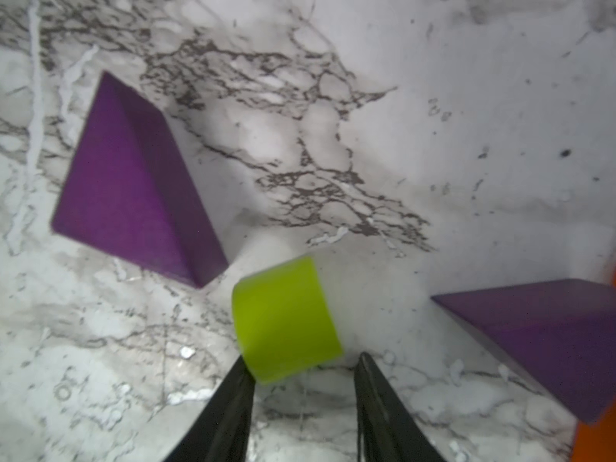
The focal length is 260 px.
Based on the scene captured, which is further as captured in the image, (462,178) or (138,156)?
(462,178)

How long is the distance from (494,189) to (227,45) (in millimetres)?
111

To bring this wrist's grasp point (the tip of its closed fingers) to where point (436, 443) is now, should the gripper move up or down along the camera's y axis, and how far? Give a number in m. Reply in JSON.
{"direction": "down", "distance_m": 0.028}

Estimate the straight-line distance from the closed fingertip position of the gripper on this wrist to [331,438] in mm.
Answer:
27

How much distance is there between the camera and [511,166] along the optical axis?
3.84 inches

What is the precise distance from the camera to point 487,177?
97 millimetres

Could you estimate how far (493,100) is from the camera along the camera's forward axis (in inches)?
3.79

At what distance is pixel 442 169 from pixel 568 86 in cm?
5.6

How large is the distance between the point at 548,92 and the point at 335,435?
0.15 m

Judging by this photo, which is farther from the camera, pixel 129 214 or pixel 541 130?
pixel 541 130

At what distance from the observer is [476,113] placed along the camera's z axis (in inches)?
3.79

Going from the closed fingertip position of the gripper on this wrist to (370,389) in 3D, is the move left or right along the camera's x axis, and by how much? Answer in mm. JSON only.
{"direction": "right", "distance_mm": 18}

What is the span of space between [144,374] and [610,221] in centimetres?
18.6

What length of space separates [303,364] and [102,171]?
76mm

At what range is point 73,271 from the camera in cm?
9.5

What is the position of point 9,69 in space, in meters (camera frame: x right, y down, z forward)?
(-0.107, -0.054, 0.091)

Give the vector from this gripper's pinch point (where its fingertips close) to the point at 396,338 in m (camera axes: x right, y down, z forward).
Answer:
(0.033, -0.010, 0.003)

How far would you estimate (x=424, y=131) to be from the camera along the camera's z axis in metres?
0.10

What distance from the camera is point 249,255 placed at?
0.317 feet

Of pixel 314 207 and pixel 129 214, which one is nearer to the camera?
pixel 129 214

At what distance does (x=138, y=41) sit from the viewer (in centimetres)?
9.2

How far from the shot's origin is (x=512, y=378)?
0.333 feet

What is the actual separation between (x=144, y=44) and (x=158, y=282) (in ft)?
0.27

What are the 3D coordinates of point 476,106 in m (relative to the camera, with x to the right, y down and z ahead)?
(0.063, -0.044, 0.096)

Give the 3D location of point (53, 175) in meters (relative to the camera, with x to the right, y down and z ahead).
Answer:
(-0.092, -0.019, 0.093)
